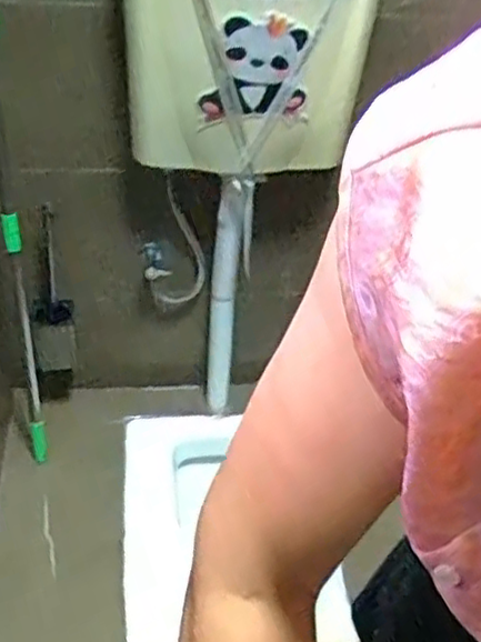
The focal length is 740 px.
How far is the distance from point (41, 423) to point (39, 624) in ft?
1.41

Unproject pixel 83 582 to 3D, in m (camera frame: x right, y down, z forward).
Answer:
(-0.320, 0.534, 1.513)

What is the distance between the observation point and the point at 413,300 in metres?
0.23

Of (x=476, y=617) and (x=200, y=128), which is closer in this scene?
(x=476, y=617)

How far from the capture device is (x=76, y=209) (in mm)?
1345

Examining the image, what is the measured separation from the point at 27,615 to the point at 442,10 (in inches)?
52.18

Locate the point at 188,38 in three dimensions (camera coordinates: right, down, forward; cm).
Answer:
(-7.8, -42.1, 109.1)

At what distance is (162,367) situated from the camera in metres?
1.73

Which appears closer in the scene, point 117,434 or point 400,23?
point 400,23

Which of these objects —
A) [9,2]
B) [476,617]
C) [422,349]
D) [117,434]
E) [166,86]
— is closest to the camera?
[422,349]

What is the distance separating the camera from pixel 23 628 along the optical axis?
1.44 meters

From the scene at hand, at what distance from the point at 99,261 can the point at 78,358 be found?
0.28 metres

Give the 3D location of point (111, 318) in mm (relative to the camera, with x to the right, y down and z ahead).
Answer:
(-279, -6, 1594)

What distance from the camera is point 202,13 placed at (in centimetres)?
105.3

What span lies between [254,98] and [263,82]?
0.100ft

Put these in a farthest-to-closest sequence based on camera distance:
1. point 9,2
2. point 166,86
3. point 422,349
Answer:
1. point 166,86
2. point 9,2
3. point 422,349

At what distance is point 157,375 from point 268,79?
0.83 meters

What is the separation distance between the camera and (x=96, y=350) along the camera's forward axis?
5.375 feet

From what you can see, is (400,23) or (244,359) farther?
(244,359)

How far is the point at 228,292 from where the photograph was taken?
5.126 ft

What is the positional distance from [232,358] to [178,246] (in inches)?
14.70

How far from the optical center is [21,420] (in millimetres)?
1635

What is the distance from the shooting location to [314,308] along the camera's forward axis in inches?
12.49
